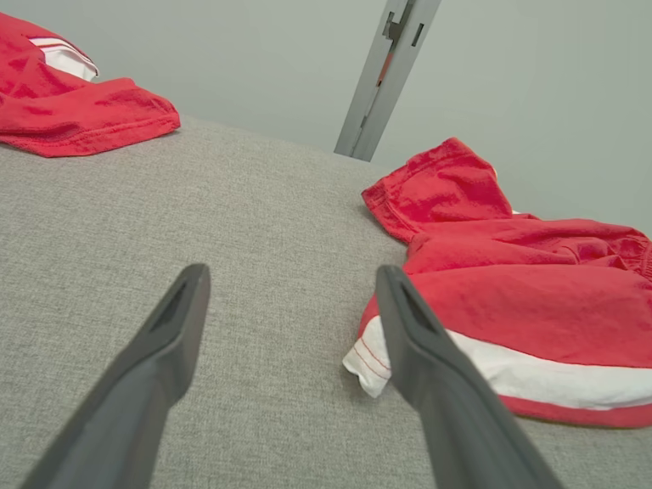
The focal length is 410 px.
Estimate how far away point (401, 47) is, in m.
0.676
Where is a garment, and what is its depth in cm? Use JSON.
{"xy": [543, 304], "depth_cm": 25.4}
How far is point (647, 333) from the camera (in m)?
0.274
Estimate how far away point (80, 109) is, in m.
0.320
